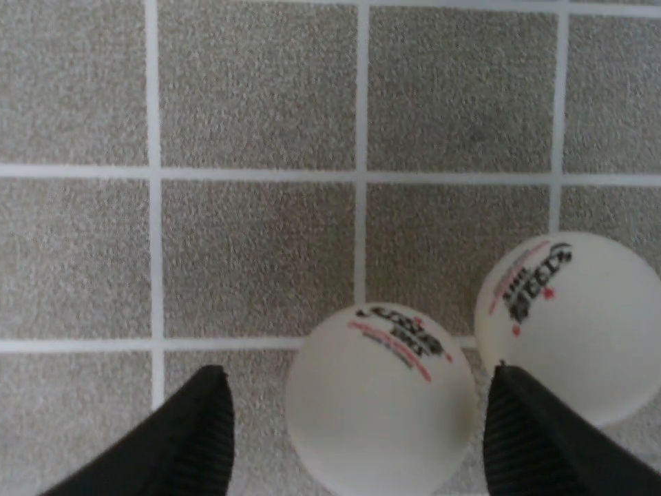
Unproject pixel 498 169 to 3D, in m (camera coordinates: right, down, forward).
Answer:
(0.041, -0.019, 0.150)

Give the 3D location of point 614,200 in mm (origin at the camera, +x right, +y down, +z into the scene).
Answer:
(70, -12, 153)

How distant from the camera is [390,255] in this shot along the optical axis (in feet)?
0.49

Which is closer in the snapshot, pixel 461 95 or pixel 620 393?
pixel 620 393

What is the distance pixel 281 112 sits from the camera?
0.15 meters

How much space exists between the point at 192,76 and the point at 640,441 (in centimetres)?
14.3

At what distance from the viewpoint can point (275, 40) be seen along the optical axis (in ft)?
0.48

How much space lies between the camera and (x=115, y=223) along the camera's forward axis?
14.6cm

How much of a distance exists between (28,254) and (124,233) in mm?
22

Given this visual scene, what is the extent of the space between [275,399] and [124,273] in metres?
0.05

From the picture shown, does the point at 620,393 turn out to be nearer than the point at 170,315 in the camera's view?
Yes

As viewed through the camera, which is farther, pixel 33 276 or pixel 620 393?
pixel 33 276

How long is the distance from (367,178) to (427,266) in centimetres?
2.6

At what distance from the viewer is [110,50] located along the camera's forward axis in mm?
143

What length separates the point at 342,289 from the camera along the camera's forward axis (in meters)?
0.15

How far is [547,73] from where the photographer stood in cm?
14.9

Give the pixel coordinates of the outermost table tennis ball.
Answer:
[380, 412]

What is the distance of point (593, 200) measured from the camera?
0.499 feet
